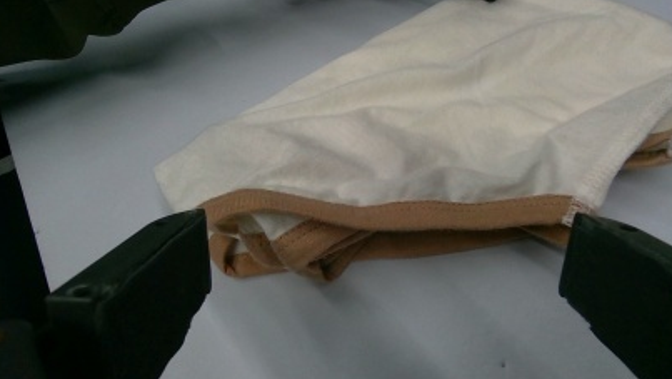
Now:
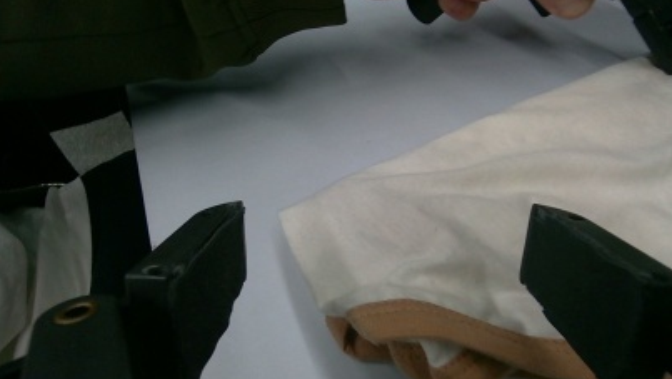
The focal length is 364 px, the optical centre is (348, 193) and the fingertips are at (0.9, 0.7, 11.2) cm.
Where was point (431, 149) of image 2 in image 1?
[290, 89]
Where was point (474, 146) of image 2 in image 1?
[327, 81]
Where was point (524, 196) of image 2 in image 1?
[365, 109]
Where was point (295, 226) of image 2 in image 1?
[166, 172]
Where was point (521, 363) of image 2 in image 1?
[344, 221]
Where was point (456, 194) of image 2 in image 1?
[306, 117]
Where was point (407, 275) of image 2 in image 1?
[255, 182]
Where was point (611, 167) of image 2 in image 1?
[435, 76]
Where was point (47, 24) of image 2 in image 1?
out of view
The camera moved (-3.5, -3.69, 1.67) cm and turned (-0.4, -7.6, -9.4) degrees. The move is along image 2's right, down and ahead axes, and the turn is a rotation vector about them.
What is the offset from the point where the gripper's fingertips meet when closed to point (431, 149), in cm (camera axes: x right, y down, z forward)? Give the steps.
Match in image 1: (290, 89)
Lens distortion: small
Without the rotation = (290, 89) rotated by (0.4, 7.6, 9.4) degrees = (356, 83)
Parallax in x = 356 - 431 = -75 px
Pixels from centre = 356 - 348 = 8 px
Depth = (focal length * move right - pixels from centre * move ahead) / parallax = (364 * (-3.5) - 8 * 1.67) / (-75) = (-1274 - 13.36) / (-75) = -1287.36 / (-75) = 17.2 cm
Right of the camera = (x - centre x) * depth / focal length = (431 - 348) * 17.2 / 364 = 3.9 cm
Down from the camera = (y - centre y) * depth / focal length = (149 - 193) * 17.2 / 364 = -2.1 cm
Offset = (right, down, depth) - fingertips = (3.9, -2.1, 17.2) - (0.9, 0.7, 11.2) = (3.0, -2.8, 6.0) cm
Between the fingers? no
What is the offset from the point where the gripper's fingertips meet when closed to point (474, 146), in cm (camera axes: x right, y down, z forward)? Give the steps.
Match in image 1: (327, 81)
Lens distortion: small
Without the rotation = (327, 81) rotated by (0.4, 7.6, 9.4) degrees = (394, 80)
Parallax in x = 394 - 474 = -80 px
Pixels from centre = 394 - 348 = 46 px
Depth = (focal length * move right - pixels from centre * move ahead) / parallax = (364 * (-3.5) - 46 * 1.67) / (-80) = (-1274 - 76.82) / (-80) = -1350.82 / (-80) = 16.9 cm
Right of the camera = (x - centre x) * depth / focal length = (474 - 348) * 16.9 / 364 = 5.8 cm
Down from the camera = (y - centre y) * depth / focal length = (146 - 193) * 16.9 / 364 = -2.2 cm
Offset = (right, down, depth) - fingertips = (5.8, -2.2, 16.9) - (0.9, 0.7, 11.2) = (4.9, -2.9, 5.7) cm
Between the fingers? no
